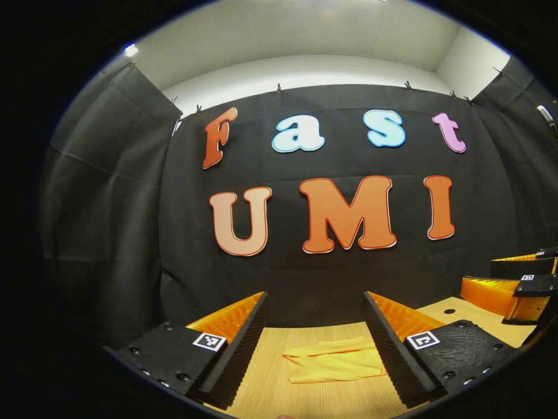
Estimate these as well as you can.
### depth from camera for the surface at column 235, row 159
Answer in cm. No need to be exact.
I'd estimate 87 centimetres.

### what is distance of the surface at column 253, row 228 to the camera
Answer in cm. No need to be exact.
The camera is 78 centimetres from the surface at column 253, row 228.

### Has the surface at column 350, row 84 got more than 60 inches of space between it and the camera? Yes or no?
no

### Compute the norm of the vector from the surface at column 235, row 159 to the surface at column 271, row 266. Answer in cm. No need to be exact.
Estimated: 59 centimetres.

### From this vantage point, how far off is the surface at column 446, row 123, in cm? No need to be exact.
Roughly 60 centimetres.

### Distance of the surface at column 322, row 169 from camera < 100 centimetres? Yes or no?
yes

